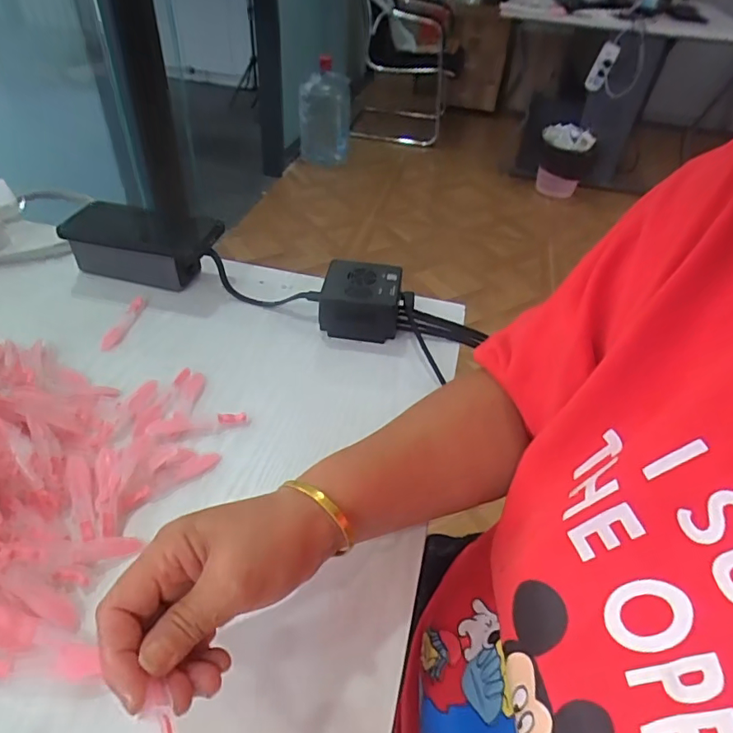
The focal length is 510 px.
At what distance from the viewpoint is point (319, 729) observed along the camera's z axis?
0.900 feet

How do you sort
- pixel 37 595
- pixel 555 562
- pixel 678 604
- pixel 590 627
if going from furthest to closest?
pixel 37 595 → pixel 555 562 → pixel 590 627 → pixel 678 604

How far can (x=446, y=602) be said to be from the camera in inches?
15.05

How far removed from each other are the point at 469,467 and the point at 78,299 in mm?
458

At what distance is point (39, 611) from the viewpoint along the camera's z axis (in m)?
0.30

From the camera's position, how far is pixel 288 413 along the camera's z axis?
440mm

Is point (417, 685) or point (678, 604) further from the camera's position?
point (417, 685)

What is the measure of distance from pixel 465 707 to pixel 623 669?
0.16 metres

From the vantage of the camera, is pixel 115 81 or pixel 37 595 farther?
pixel 115 81

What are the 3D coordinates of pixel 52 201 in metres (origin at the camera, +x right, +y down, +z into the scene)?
(-0.435, -0.229, 0.707)

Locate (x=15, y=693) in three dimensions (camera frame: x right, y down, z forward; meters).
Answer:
(-0.191, 0.178, 0.278)

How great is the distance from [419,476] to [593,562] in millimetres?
106

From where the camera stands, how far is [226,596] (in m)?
0.23

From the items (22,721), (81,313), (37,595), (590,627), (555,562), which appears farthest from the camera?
(81,313)

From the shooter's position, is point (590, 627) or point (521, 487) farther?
point (521, 487)

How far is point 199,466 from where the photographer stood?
391 millimetres

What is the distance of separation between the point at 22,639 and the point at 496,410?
0.31 meters

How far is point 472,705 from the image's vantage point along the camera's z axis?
0.32 meters

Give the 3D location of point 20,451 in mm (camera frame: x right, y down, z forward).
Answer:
(-238, 59, 351)

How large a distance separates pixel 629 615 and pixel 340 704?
0.546 feet

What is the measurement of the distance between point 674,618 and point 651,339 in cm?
11.2

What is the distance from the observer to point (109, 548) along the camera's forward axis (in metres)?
0.33

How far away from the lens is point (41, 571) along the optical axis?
31.2cm
